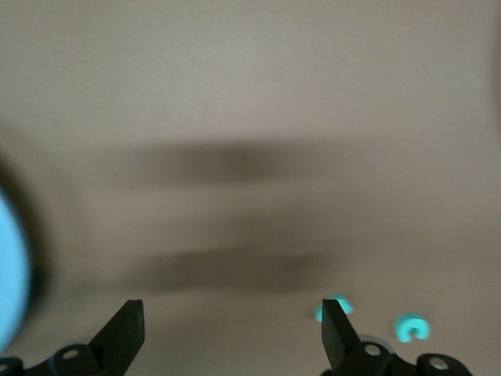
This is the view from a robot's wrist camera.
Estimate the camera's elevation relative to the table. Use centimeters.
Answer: 21.1 cm.
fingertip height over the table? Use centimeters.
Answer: 6.5 cm.
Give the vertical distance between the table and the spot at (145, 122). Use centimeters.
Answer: 0.0 cm.
